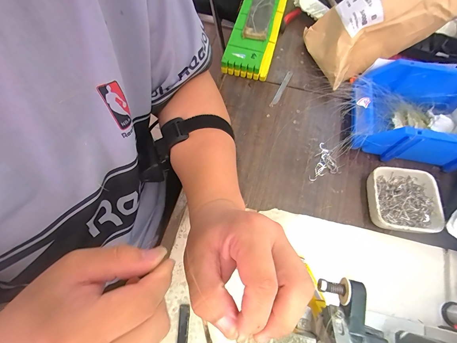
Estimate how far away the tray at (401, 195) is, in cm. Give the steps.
Opposite edges: (367, 200), (441, 200)
Physical size ≈ 9.8 cm
Apparent size = 441 − 367 = 74 px
Focal length ≈ 240 px
Distance = focal length × physical size ÷ apparent size = 240 × 9.8 ÷ 74 = 31.8 cm
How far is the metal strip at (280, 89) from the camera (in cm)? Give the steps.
Opposite edges: (291, 71), (271, 106)
Physical size ≈ 6.8 cm
Apparent size = √((291 − 271)² + (106 − 71)²) = 40 px
Distance = focal length × physical size ÷ apparent size = 240 × 6.8 ÷ 40 = 40.8 cm
